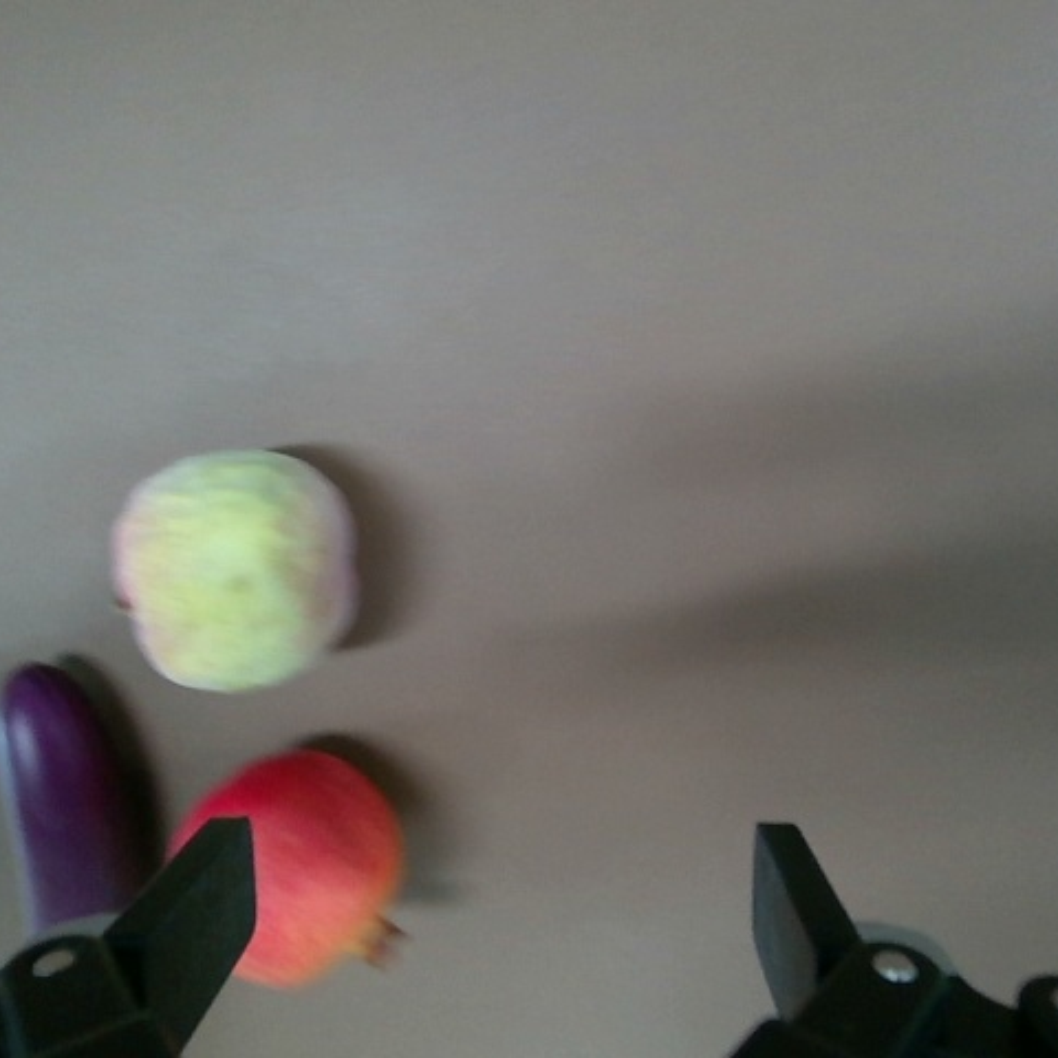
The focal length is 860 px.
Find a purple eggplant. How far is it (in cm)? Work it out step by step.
Position in the image: (65, 781)
Edges: (43, 664), (92, 913)
Apparent span = sqrt((92 - 43)^2 + (913 - 664)^2) = 254 px
Actual span: about 10.1 cm
Depth = focal length * actual span / apparent span = 860 * 10.1 / 254 = 34.2 cm
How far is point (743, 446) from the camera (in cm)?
29.4
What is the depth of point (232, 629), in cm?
25.7
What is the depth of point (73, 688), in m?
0.33
